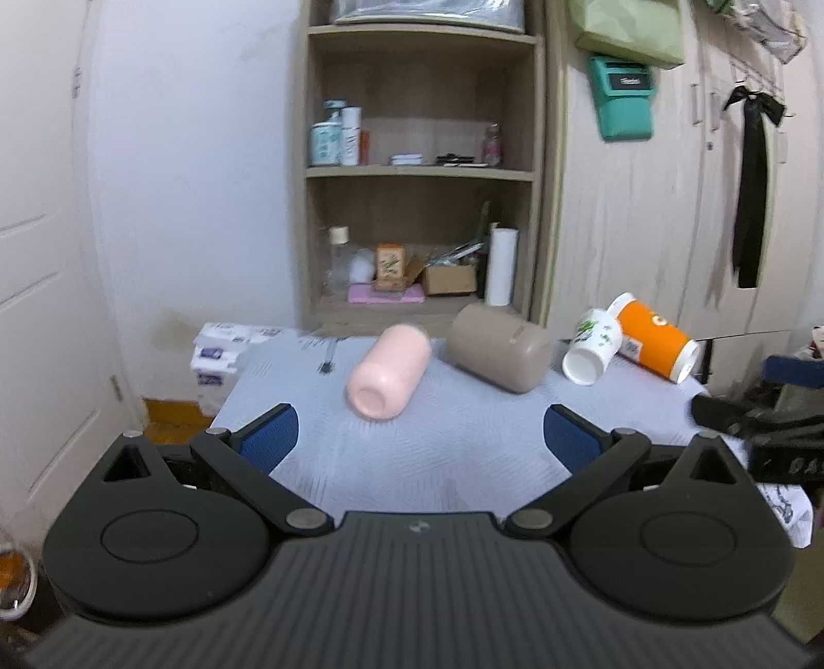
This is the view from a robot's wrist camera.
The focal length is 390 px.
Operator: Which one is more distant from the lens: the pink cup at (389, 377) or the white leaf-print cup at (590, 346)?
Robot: the white leaf-print cup
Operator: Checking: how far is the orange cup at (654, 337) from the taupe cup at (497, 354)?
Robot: 23.0 centimetres
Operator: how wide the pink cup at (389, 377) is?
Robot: 5.9 centimetres
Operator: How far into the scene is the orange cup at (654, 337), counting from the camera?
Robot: 43.1 centimetres
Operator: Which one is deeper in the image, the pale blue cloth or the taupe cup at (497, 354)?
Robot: the taupe cup
